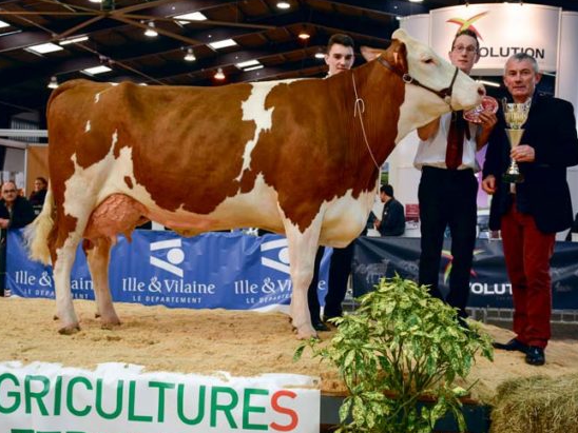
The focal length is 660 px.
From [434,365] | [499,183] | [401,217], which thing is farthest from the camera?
[401,217]

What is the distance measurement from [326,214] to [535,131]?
4.49 ft

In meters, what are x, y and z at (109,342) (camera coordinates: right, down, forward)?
(-1.14, 0.80, 4.26)

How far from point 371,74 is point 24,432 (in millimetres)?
2905

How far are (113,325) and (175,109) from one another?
1672mm

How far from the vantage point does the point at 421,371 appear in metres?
3.14

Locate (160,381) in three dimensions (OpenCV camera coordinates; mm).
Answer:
(-644, 833, 3381)

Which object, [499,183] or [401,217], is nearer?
[499,183]

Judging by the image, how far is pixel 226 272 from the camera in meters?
8.19

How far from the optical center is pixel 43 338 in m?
4.34

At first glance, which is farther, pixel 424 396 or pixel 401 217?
pixel 401 217

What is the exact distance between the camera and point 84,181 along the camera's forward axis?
4.55 metres

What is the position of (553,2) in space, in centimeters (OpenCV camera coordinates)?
(578, -468, 1425)

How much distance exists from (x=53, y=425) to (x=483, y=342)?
87.2 inches

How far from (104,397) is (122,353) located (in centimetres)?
43

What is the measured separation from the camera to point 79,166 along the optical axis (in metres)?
4.55

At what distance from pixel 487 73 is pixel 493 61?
0.77 feet

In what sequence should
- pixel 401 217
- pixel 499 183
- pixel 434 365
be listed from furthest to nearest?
1. pixel 401 217
2. pixel 499 183
3. pixel 434 365

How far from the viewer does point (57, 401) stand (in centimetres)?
348

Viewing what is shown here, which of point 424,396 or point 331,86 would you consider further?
point 331,86

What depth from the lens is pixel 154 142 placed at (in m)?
4.39

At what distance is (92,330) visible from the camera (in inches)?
184

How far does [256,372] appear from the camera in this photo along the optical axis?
3395mm
